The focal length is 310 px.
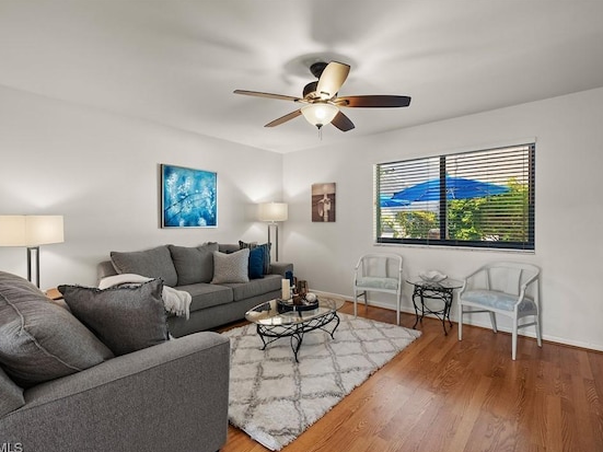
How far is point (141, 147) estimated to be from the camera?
12.2ft

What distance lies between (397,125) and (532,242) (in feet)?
6.60

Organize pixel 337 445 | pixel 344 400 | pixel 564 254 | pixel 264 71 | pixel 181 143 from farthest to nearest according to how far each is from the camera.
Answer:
pixel 181 143, pixel 564 254, pixel 264 71, pixel 344 400, pixel 337 445

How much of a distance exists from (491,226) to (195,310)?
3.38m

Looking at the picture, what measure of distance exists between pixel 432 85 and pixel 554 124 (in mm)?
1378

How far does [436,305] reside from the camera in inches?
153

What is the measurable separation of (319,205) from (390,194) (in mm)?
1148

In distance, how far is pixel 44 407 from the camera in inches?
39.3

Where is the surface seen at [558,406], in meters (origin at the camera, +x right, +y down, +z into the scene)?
(1.70, 1.19, 2.07)

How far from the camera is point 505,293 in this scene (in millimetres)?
3131

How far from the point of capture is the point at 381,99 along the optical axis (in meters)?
2.29

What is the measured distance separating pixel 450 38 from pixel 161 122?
320 cm

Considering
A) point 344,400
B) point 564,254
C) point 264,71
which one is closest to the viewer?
point 344,400

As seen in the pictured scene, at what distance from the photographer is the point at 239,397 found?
2131 mm

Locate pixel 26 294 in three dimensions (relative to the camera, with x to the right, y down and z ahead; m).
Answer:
(-1.24, 0.31, 1.38)

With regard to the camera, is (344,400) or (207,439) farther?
(344,400)

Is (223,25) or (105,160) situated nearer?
(223,25)

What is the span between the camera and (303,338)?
3.14 m

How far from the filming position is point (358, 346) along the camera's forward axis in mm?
2981

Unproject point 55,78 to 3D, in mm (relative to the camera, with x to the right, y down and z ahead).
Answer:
(-2092, -1254, 2620)

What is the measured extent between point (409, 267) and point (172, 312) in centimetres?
291

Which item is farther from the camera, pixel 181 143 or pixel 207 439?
pixel 181 143

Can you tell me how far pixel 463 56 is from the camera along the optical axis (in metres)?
2.33
